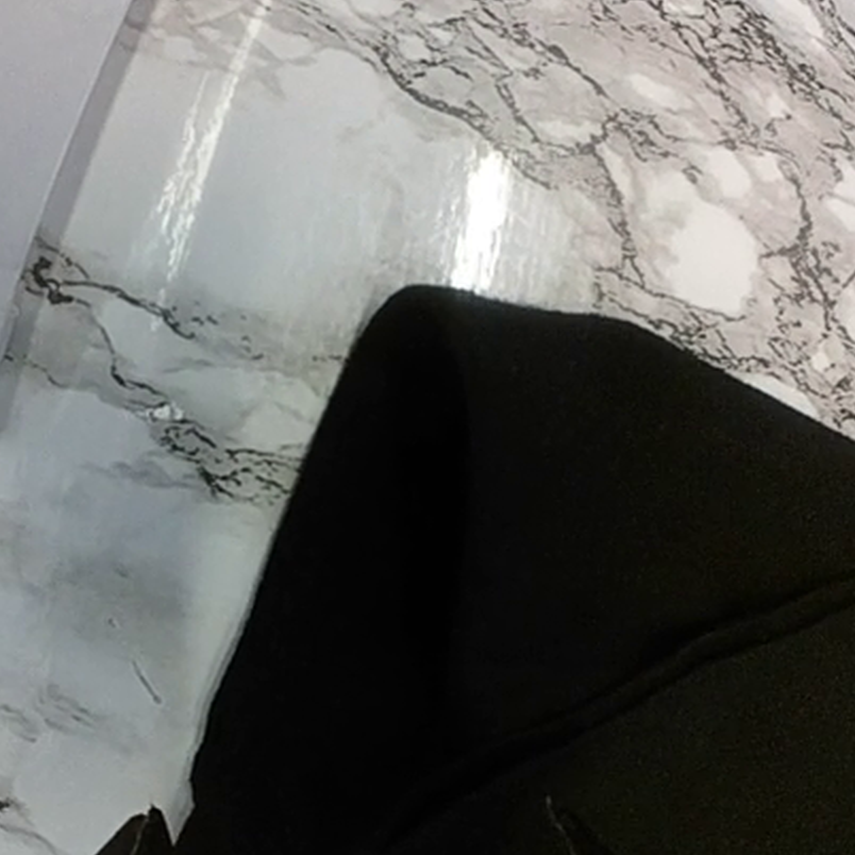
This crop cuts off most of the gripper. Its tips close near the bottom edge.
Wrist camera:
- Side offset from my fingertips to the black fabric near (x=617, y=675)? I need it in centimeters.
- 4.7 centimeters to the right
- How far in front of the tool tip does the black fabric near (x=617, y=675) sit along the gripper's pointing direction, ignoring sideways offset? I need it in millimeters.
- Roughly 30 millimeters
